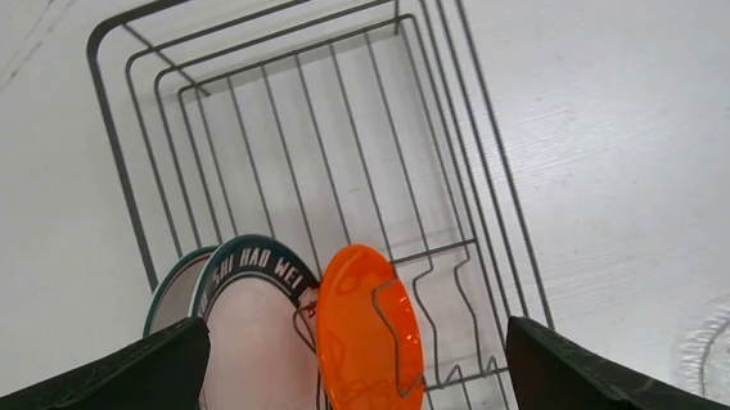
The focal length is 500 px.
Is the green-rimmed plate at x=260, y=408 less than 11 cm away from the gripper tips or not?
no
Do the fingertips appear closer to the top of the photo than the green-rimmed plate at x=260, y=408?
Yes.
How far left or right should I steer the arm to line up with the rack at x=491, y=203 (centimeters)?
About 11 cm to the right.
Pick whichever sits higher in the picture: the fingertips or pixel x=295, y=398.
In the picture, the fingertips appear higher than pixel x=295, y=398.
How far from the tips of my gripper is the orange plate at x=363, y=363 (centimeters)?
roughly 19 cm
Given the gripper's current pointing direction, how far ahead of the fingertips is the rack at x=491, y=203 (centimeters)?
Still 23 cm.
